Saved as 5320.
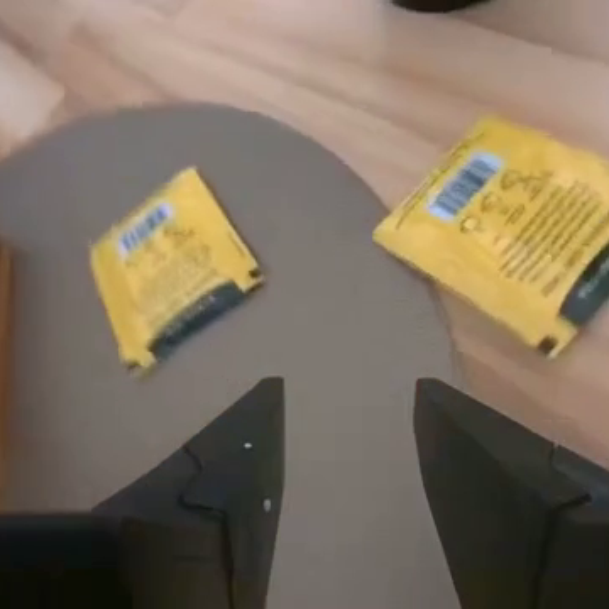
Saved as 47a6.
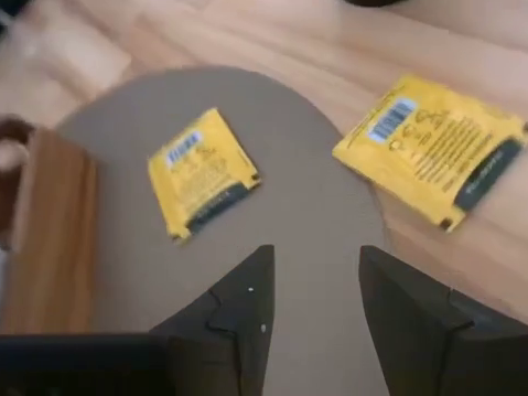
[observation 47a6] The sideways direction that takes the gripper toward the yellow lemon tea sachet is right.
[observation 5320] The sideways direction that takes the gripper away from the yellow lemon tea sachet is left.
